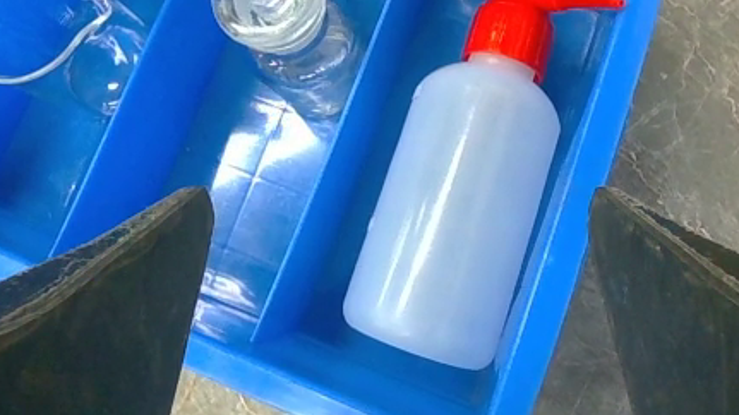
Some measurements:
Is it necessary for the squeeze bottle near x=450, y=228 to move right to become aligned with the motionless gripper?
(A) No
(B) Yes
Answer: (A) No
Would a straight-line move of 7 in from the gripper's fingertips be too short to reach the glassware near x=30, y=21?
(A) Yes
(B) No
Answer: (A) Yes
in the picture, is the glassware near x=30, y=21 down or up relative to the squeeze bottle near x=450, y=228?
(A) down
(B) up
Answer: (B) up
